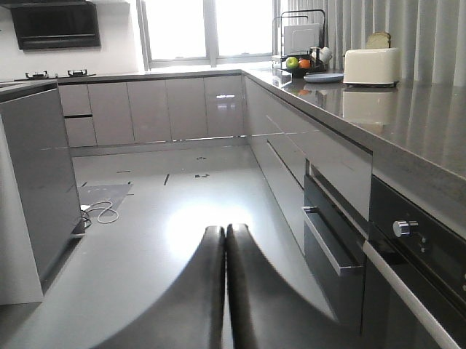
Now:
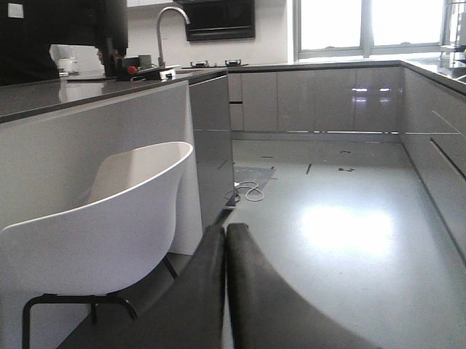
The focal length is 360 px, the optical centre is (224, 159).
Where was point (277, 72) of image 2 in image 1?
[127, 82]
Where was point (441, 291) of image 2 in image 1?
hidden
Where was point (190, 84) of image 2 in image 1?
[3, 101]
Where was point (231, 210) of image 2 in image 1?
[80, 238]
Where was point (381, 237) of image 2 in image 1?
hidden
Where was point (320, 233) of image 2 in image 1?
[176, 245]
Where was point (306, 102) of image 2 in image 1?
[160, 111]
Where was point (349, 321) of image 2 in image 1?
hidden
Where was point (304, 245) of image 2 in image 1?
[160, 261]
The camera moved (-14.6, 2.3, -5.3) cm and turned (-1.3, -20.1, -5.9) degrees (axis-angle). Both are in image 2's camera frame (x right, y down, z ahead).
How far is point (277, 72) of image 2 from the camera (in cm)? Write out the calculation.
In image 1: (127, 82)
Lens distortion: small
Without the rotation = (127, 82) rotated by (1.3, 20.1, 5.9) degrees = (264, 73)
Disparity in x = 264 - 277 = -13 px
Pixels from centre = 264 - 224 = 40 px
Depth = (focal length × move right - pixels from centre × move ahead) / disparity = (360 × (-14.6) - 40 × (-5.3)) / (-13) = (-5256 - (-212)) / (-13) = -5044 / (-13) = 388.0 cm
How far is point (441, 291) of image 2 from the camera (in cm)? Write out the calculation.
In image 1: hidden, so can't triangulate
Depth by eye ≈ 153.0 cm
